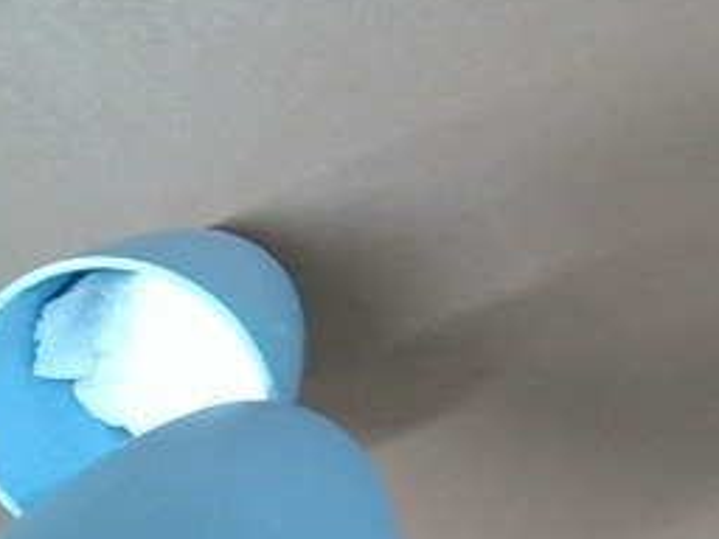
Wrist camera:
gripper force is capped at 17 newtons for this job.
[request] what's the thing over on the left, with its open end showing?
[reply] it's a blue cup with something white and crumpled inside.
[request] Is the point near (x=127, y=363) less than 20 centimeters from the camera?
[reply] No.
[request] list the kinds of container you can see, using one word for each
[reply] cup
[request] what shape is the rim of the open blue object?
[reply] the rim is round, though it looks oval from this angle.
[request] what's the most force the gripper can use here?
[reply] 17 newtons
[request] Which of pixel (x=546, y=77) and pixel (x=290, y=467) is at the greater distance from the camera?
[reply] Pixel (x=546, y=77).
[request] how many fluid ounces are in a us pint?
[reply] there are 16 us fluid ounces in a us pint.
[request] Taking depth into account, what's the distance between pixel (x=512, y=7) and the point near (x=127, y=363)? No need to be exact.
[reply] 16 centimeters.
